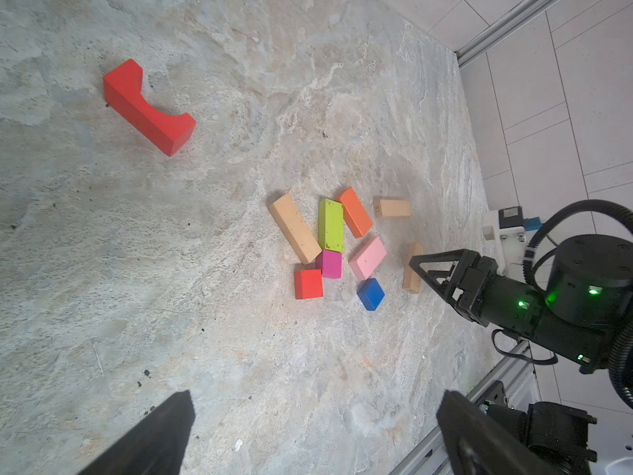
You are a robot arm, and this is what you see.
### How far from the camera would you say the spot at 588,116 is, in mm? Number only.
587

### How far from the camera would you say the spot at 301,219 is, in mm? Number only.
307

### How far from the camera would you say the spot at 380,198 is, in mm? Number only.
423

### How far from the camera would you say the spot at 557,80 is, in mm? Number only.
622

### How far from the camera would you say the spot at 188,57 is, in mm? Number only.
280

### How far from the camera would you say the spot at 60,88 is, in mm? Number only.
212

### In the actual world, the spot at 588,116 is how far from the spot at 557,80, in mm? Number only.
103

